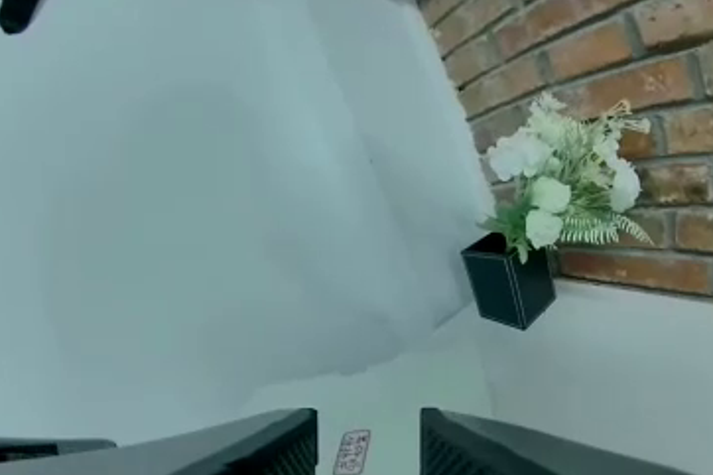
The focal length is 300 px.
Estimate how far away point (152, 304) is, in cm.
46.5
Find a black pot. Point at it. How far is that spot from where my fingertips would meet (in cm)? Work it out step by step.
Where the fingertips would meet: pixel (349, 397), depth ≈ 10.7 cm
Black pot: pixel (511, 290), depth ≈ 38.3 cm
Ahead = object depth − fingertip depth = 38.3 − 10.7 = 27.6 cm
Right of the fingertips ≈ 20.4 cm
Down from the fingertips ≈ -0.8 cm
Distance = √(ahead² + right² + down²) = √(27.6² + 20.4² + (-0.8)²) = 34.3 cm
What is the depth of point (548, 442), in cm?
6.8
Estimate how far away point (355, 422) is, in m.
0.293
